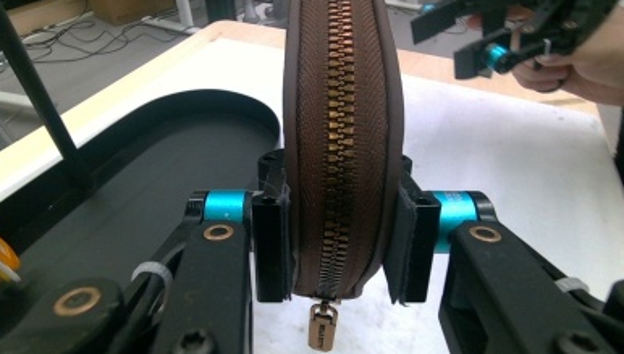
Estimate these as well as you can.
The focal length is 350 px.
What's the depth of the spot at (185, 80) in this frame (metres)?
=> 0.438
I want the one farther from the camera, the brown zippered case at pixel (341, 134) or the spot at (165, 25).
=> spot at (165, 25)
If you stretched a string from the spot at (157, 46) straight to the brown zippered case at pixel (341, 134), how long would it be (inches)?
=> 88.2
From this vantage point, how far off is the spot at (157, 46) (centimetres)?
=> 198.9
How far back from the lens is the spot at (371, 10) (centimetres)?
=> 8.7
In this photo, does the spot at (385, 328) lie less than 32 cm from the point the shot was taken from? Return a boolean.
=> True
